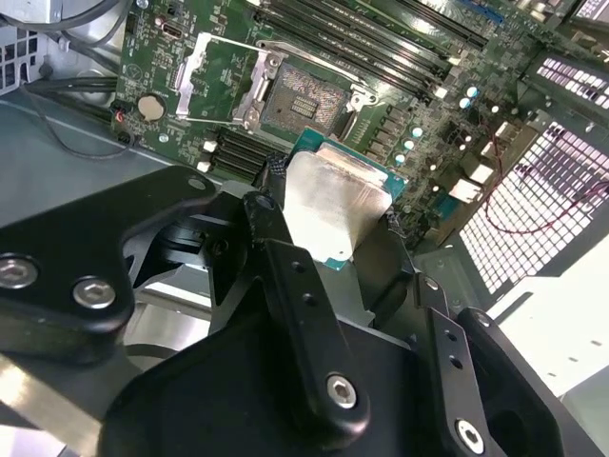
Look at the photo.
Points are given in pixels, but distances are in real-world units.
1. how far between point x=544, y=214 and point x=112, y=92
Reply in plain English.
Close to 343 millimeters.
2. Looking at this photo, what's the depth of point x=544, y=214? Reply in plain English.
Approximately 247 millimeters.
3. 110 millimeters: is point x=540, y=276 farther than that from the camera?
yes
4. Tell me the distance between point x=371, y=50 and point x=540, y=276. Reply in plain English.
Roughly 192 millimeters.
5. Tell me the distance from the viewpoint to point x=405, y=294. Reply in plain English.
It's roughly 115 millimeters from the lens.
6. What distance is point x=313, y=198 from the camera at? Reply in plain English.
That's 143 millimeters.
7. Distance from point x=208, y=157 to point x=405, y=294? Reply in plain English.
It's about 242 millimeters.
